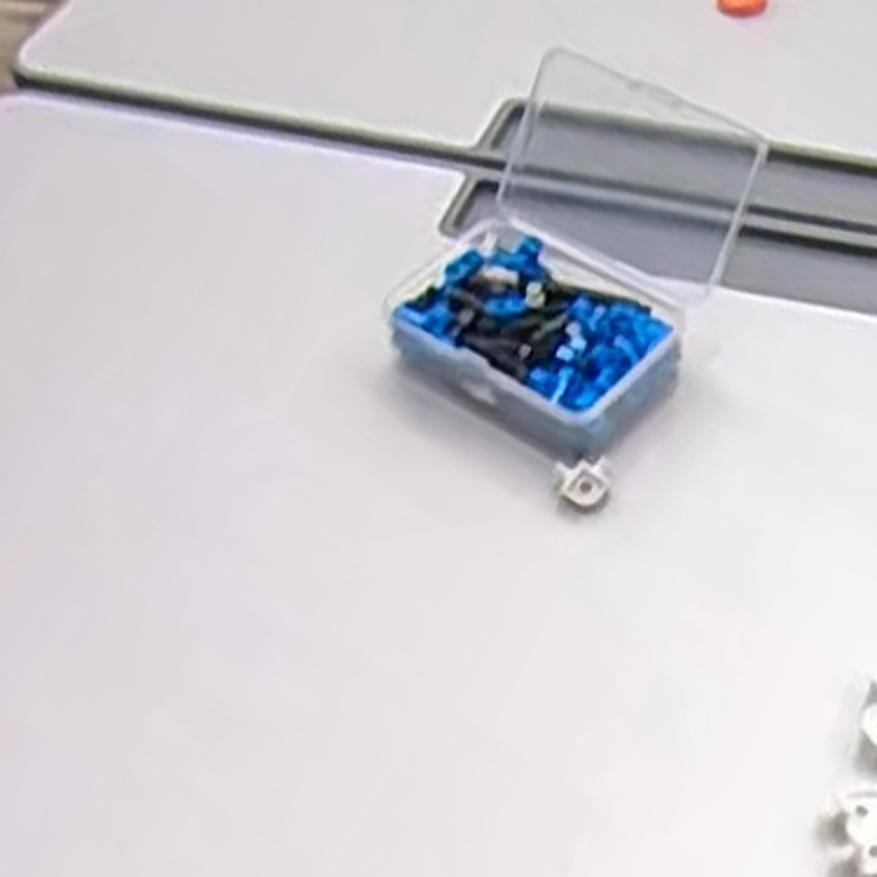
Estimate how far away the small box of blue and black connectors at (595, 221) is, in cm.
54.0
